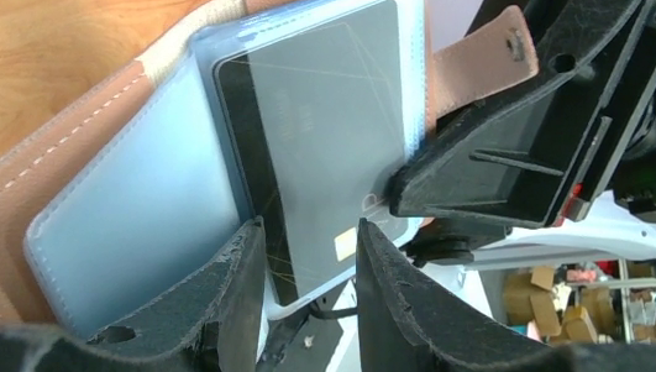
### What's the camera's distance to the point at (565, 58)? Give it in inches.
7.4 inches

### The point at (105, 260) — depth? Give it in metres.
0.110 metres

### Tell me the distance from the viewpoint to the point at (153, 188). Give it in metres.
0.115 metres

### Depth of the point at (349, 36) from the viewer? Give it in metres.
0.135 metres

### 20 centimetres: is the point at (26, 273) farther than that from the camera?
no

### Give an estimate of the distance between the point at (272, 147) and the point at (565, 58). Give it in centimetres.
11.7 centimetres

